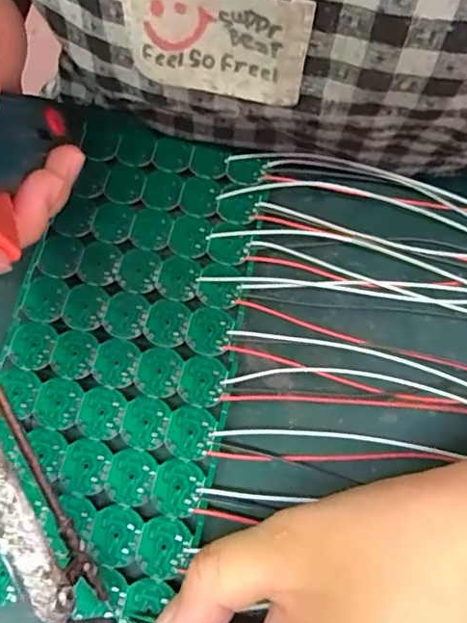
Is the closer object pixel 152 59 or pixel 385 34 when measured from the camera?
pixel 385 34

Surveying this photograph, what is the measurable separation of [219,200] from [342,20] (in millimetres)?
113

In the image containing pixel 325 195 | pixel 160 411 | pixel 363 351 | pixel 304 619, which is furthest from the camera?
pixel 325 195

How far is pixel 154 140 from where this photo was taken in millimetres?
279

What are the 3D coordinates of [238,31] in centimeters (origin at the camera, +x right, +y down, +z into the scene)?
(0.1, -8.5, 17.8)

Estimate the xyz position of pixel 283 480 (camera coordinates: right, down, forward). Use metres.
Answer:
(0.019, 0.065, 0.218)

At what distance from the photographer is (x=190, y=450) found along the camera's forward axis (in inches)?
8.46

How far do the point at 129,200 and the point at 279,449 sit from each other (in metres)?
0.132

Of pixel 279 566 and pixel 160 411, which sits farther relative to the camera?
pixel 160 411

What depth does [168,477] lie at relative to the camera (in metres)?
0.210

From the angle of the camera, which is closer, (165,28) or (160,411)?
(165,28)

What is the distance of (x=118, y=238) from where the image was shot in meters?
0.255

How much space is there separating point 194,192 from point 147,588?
0.170 meters

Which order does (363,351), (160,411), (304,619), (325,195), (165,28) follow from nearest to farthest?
1. (304,619)
2. (165,28)
3. (160,411)
4. (363,351)
5. (325,195)

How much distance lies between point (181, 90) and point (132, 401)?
0.385 feet

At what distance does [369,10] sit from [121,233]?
0.138 meters

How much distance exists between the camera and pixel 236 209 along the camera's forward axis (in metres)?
0.264

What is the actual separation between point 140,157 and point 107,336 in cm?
9.5

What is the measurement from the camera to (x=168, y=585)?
194 millimetres

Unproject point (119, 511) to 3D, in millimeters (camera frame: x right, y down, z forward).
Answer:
(-42, 74, 203)

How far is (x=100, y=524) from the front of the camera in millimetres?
201

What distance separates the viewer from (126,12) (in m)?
0.182

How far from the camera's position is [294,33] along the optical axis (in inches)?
6.64
